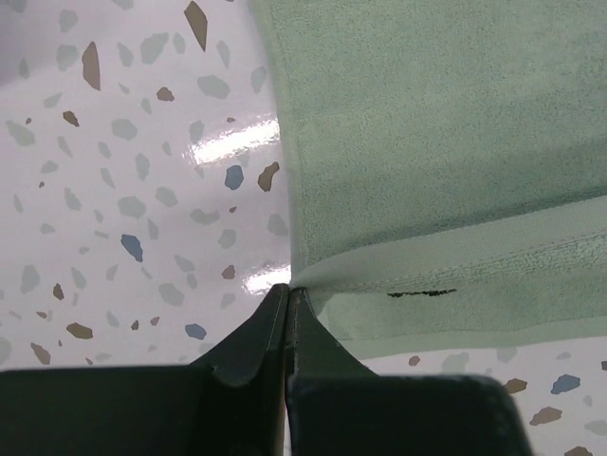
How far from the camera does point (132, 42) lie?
0.222 meters

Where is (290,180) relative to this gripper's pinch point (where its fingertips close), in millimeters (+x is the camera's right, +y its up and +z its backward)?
(-3, 55, -76)

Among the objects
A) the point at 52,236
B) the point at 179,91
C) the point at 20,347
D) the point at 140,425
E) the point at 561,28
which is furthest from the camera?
the point at 20,347

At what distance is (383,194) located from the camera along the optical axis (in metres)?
0.205

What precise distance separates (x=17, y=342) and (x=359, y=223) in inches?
11.15

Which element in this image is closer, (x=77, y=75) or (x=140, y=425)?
(x=140, y=425)

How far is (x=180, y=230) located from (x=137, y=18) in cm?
13.0

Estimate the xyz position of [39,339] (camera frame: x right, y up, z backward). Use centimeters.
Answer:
(-20.9, -8.4, -28.3)

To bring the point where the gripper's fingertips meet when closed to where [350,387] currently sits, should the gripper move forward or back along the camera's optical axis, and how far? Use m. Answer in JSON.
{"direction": "back", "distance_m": 0.116}

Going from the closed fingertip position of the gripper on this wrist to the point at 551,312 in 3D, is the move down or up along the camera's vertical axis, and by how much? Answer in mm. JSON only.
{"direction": "down", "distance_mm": 24}

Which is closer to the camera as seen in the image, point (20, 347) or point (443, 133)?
point (443, 133)

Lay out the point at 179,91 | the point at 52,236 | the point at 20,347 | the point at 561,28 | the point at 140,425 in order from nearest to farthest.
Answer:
the point at 140,425, the point at 561,28, the point at 179,91, the point at 52,236, the point at 20,347

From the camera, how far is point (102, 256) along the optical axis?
25.9 cm

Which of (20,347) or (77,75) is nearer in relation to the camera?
(77,75)

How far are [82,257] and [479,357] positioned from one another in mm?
281

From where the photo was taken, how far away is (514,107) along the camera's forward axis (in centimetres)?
18.9

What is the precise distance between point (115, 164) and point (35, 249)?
3.67 inches

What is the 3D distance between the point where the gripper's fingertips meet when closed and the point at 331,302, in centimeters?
8.5

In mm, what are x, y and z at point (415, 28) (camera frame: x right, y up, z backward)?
(56, 106, -193)

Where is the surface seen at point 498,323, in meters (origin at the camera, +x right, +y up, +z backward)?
(0.114, -0.056, -0.222)

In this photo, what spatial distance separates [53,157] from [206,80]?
0.394ft

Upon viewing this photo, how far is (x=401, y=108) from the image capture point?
198 mm

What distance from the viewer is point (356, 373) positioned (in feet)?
0.109

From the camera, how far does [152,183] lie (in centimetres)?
24.1

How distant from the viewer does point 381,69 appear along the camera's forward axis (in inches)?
7.81

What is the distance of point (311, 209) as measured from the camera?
0.708 feet
